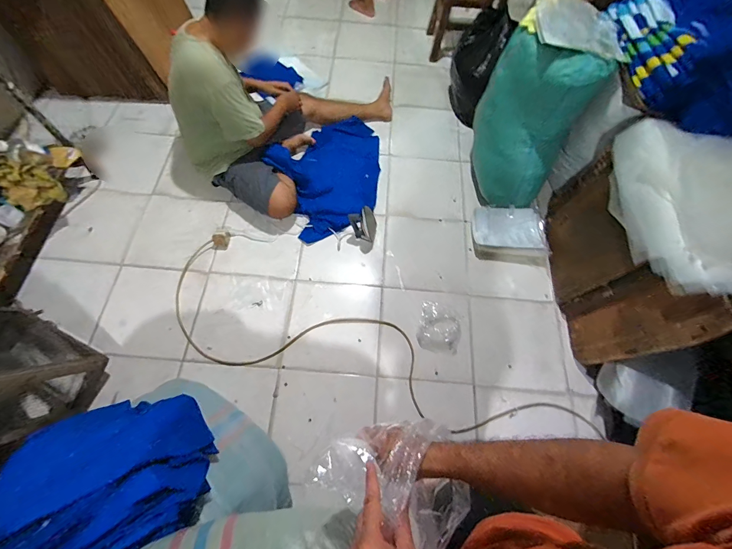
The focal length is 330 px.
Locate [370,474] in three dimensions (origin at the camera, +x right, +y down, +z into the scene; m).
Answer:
(0.006, 0.259, 0.428)

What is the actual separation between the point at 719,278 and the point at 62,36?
297.7cm

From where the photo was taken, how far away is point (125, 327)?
1455mm

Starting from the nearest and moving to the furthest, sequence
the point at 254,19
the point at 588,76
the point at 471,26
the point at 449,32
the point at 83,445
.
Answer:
the point at 83,445
the point at 588,76
the point at 254,19
the point at 471,26
the point at 449,32

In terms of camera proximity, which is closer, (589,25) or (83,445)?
(83,445)

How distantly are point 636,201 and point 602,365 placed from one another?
631 mm

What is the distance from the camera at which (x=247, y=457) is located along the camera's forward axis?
3.120 feet

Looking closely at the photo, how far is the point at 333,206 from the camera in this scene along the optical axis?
1.678m

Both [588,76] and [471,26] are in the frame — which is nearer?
[588,76]

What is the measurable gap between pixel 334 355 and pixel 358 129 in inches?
51.04

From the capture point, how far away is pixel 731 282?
96.4cm

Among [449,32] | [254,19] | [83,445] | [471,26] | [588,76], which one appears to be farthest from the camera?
[449,32]

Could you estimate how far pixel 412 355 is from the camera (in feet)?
4.605

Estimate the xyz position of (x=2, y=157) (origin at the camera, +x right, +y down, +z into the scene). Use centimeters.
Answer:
(-156.3, -50.1, 142.6)

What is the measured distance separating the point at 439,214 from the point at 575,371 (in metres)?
0.942

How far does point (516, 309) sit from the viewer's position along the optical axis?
150.0 cm

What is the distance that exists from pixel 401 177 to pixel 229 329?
114.8 cm

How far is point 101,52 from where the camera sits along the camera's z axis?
1.794 metres

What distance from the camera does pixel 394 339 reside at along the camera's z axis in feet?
4.670

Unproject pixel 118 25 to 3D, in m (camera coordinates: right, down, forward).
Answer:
(-1.240, -1.248, 1.659)

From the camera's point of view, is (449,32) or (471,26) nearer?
(471,26)

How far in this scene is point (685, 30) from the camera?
110.9cm

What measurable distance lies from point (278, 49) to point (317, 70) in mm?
344
